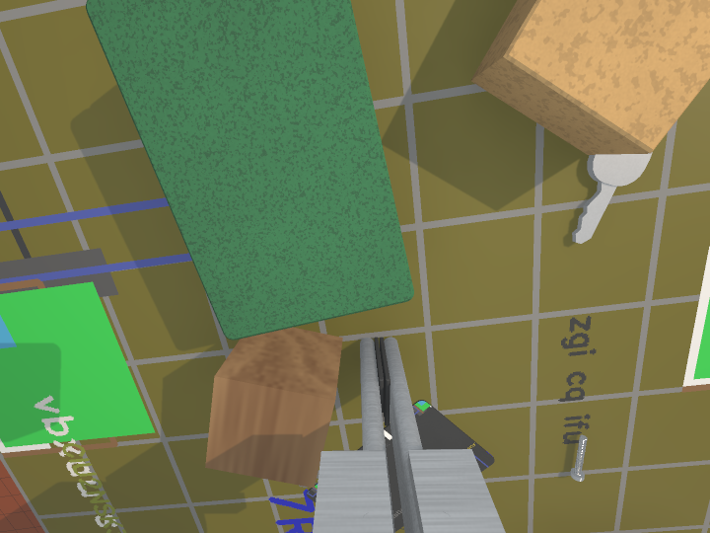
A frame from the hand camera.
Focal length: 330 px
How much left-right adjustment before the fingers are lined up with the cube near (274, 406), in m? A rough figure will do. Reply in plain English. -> Looks like 0.04 m to the left.
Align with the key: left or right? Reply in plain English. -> My answer: right.
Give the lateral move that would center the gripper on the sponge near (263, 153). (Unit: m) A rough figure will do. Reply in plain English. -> Best guess: 0.04 m to the left.
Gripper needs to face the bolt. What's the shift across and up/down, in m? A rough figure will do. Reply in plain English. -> Approximately 0.10 m to the right and 0.06 m down.
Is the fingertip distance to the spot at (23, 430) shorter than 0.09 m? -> No
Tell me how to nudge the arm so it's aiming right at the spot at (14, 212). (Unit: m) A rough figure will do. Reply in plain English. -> Approximately 0.15 m to the left and 0.06 m up.
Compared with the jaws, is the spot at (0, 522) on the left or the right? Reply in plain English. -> I'm going with left.
